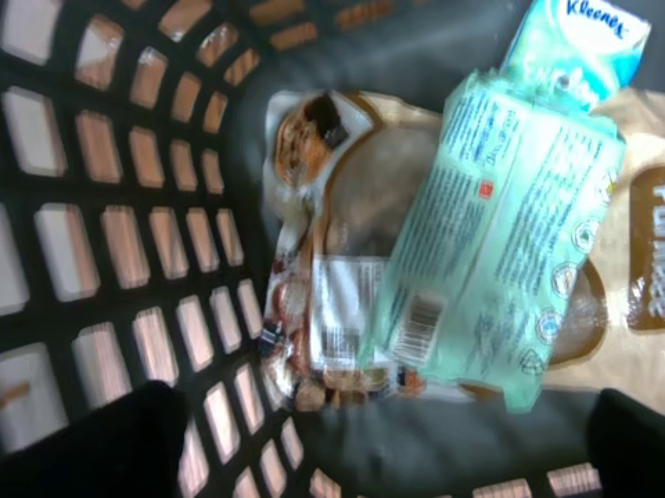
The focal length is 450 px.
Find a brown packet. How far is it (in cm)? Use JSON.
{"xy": [657, 325], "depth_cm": 18.7}
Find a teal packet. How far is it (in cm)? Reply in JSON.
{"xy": [488, 256], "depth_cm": 16.7}
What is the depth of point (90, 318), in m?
0.12
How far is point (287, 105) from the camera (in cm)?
18.9
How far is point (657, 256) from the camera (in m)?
0.18
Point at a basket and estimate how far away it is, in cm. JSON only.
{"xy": [110, 227], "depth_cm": 14.0}
